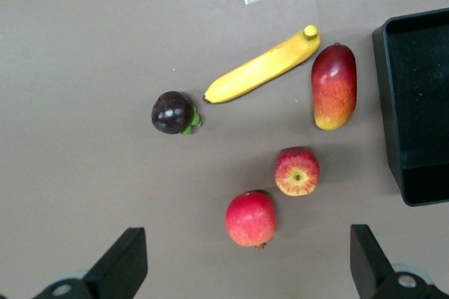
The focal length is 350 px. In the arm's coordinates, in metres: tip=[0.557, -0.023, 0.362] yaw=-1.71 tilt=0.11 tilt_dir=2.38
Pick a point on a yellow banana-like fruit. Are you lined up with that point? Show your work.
Yellow banana-like fruit: pixel (298, 47)
Going straight down, the gripper lands at: (281, 100)
Error right in the image: about 0.026 m
Error up in the image: about 0.080 m
Image right, in the arm's axes = (cos(yaw), sin(yaw)) = (cos(-1.71), sin(-1.71)) = (-0.139, -0.990)
Image up, in the arm's axes = (-sin(yaw), cos(yaw)) = (0.990, -0.139)
Move = error right * image right + error up * image up = 0.026 * (-0.139, -0.990) + 0.080 * (0.990, -0.139) = (0.076, -0.037) m
Target = tip + move = (0.557, -0.023) + (0.076, -0.037) = (0.633, -0.060) m
Length of the move = sqrt(0.076^2 + (-0.037)^2) = 0.085 m
Lined up (within 0.02 m)? 0.085 >= 0.02, so no
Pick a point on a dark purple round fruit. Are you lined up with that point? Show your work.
Dark purple round fruit: pixel (173, 110)
Going straight down, the gripper lands at: (281, 100)
Error right in the image: about -0.148 m
Error up in the image: about -0.003 m
Image right, in the arm's axes = (cos(yaw), sin(yaw)) = (cos(-1.71), sin(-1.71)) = (-0.139, -0.990)
Image up, in the arm's axes = (-sin(yaw), cos(yaw)) = (0.990, -0.139)
Move = error right * image right + error up * image up = -0.148 * (-0.139, -0.990) + (-0.003) * (0.990, -0.139) = (0.018, 0.147) m
Target = tip + move = (0.557, -0.023) + (0.018, 0.147) = (0.575, 0.124) m
Length of the move = sqrt(0.018^2 + 0.147^2) = 0.148 m
Lined up (within 0.02 m)? 0.148 >= 0.02, so no
